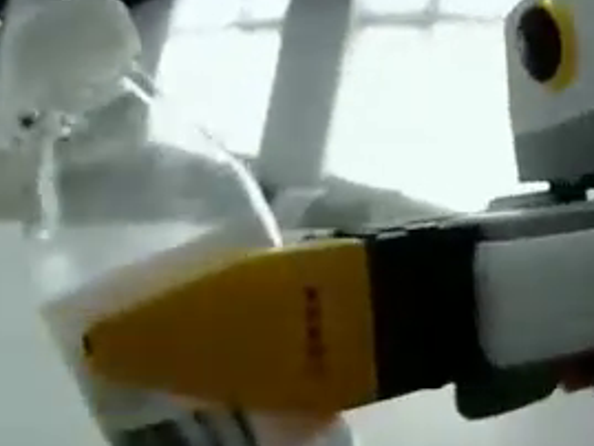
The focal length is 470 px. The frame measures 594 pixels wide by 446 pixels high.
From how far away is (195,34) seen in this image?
13.639 ft

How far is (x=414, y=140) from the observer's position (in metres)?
2.719

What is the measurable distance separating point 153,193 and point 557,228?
7.1 cm

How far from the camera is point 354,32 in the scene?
2.995 metres

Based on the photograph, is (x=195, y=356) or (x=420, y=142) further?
(x=420, y=142)

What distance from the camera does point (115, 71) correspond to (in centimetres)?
9.1

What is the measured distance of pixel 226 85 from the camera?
3824mm

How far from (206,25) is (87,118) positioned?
4436 millimetres

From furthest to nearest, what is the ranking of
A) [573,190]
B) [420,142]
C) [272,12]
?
[272,12] → [420,142] → [573,190]

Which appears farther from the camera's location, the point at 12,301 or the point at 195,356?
the point at 12,301

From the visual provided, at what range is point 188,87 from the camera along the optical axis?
163.80 inches

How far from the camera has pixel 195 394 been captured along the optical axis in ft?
0.227

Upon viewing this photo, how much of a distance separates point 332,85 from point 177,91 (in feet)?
5.995

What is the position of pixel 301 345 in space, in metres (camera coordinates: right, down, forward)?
(0.001, 0.018, 0.067)

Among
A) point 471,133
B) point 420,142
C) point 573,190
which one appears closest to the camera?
point 573,190

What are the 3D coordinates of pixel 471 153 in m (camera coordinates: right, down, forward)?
(0.972, -0.396, 2.468)

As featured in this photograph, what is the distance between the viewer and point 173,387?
69 mm

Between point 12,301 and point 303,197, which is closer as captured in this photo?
point 12,301

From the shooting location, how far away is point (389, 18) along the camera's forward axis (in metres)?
2.811

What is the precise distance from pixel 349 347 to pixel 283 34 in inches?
142.76

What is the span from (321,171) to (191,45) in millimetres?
2058

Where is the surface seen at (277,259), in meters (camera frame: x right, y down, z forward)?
(-0.003, 0.005, 0.067)

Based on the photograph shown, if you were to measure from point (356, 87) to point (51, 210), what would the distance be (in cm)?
307.5
